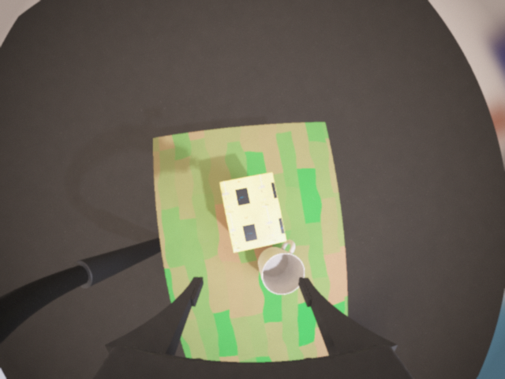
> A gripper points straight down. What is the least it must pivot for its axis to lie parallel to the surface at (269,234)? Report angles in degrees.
90
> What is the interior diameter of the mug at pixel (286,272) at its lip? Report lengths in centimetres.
9.2
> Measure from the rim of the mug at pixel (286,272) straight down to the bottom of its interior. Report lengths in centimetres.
12.4
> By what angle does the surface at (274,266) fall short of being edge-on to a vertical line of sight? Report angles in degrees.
90
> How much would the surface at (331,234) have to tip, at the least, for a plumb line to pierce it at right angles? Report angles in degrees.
0
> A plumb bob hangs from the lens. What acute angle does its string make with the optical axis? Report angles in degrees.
8
